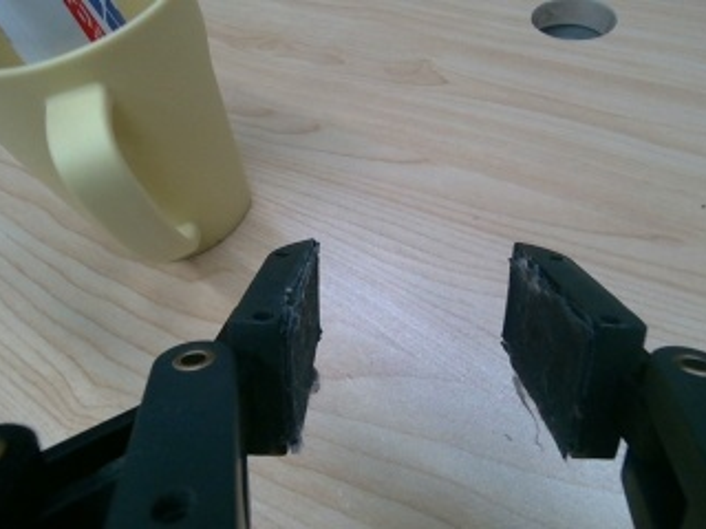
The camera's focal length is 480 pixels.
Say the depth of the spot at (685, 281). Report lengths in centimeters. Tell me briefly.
The estimated depth of the spot at (685, 281) from the camera is 17.6 centimeters.
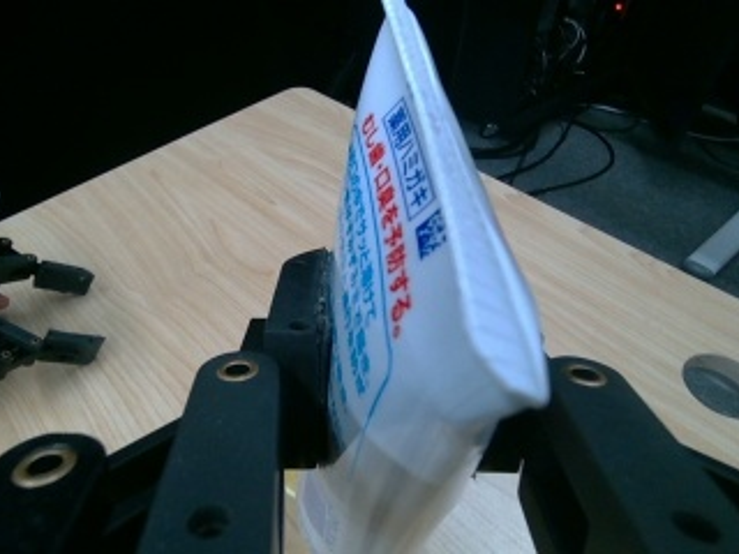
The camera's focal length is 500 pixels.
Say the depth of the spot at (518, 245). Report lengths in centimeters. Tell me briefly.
The estimated depth of the spot at (518, 245) from the camera is 43.8 centimeters.
